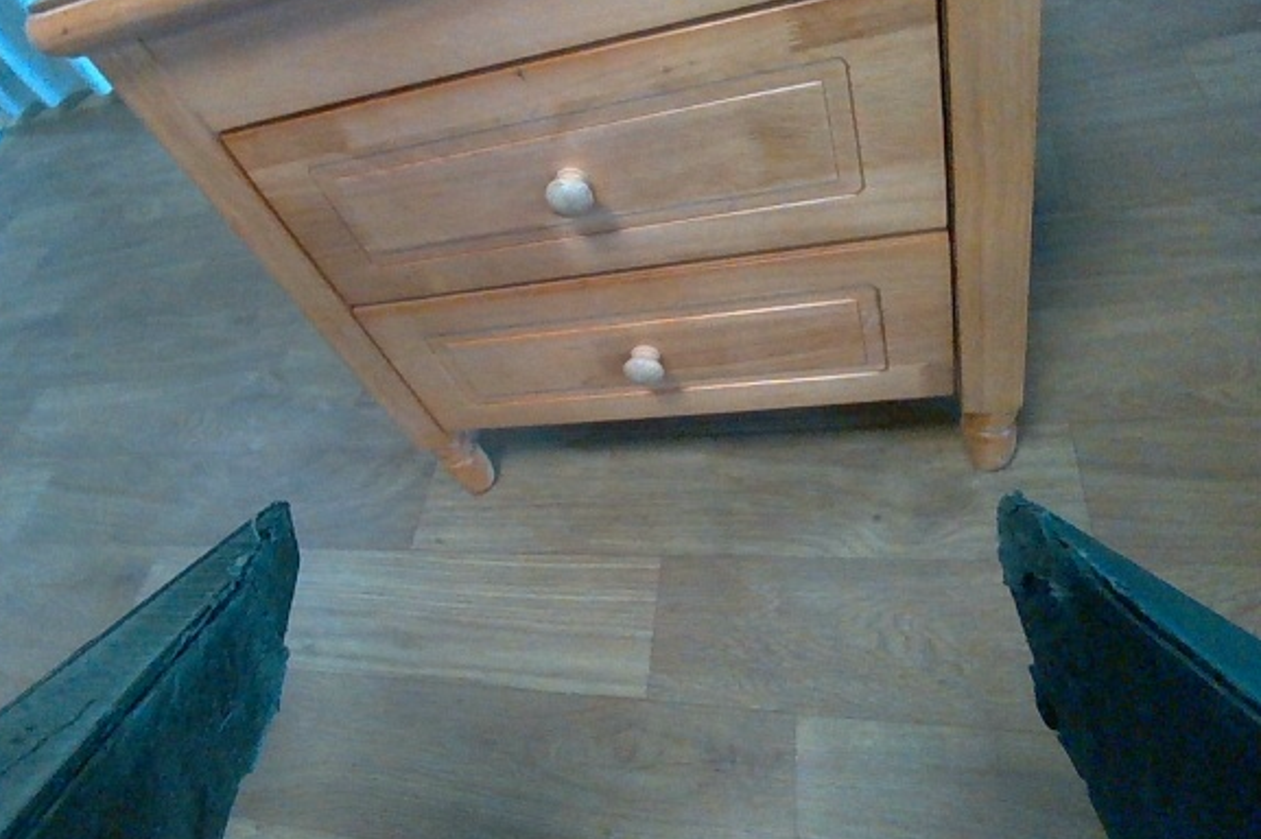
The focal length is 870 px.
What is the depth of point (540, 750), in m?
0.613
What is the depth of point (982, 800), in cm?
52.1
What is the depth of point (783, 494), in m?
0.698
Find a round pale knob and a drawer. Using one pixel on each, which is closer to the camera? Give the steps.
Round pale knob: at (569, 193), depth ≈ 44.8 cm
Drawer: at (835, 324), depth ≈ 51.0 cm
Compare the depths: 44.8 < 51.0
Closer to the camera: round pale knob
